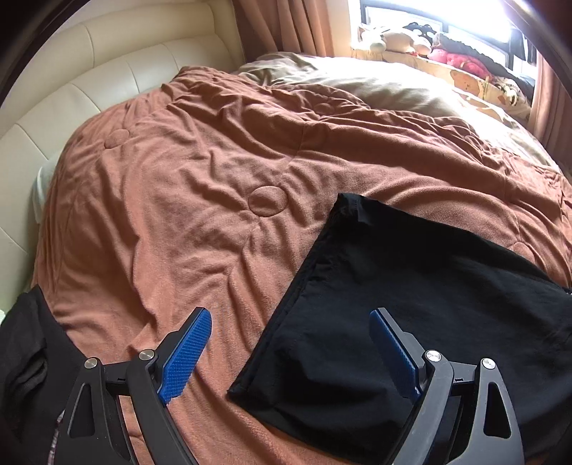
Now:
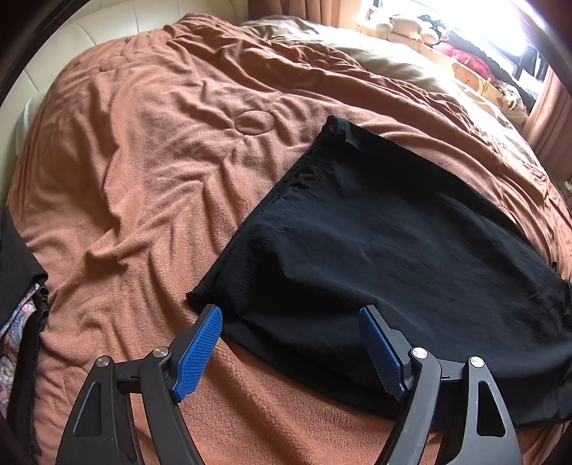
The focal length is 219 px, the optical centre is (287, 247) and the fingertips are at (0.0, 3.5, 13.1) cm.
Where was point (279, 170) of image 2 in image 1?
[297, 259]
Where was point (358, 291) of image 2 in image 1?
[370, 382]
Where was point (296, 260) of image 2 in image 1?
[317, 362]
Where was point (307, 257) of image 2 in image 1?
[326, 357]
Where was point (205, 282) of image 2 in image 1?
[242, 383]
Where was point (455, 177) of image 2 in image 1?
[469, 233]
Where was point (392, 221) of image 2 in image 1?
[405, 301]
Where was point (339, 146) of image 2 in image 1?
[352, 228]
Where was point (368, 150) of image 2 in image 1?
[381, 225]
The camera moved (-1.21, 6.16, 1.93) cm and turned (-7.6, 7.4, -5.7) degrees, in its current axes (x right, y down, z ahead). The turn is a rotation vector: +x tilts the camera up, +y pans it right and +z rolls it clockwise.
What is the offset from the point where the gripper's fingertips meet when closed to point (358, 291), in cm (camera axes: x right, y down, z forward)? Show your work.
In image 1: (370, 382)
Lens distortion: too large to triangulate
Estimated depth ≈ 14.0 cm
Right of the camera ≈ 4.8 cm
Down from the camera ≈ 2.9 cm
From the fingertips = (right, down, depth) - fingertips = (4.8, 2.9, 14.0) - (0.0, 3.5, 13.1) = (4.8, -0.6, 0.9) cm
Would the fingertips close on that exact spot? maybe
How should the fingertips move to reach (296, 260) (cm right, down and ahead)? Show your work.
In image 1: (317, 362)
Lens distortion: too large to triangulate
Estimated depth ≈ 15.3 cm
Right of the camera = (x - centre x) * depth / focal length = (296 - 287) * 15.3 / 219 = 0.6 cm
Down from the camera = (y - centre y) * depth / focal length = (260 - 247) * 15.3 / 219 = 0.9 cm
From the fingertips = (right, down, depth) - fingertips = (0.6, 0.9, 15.3) - (0.0, 3.5, 13.1) = (0.6, -2.6, 2.2) cm
Would the fingertips close on that exact spot? no
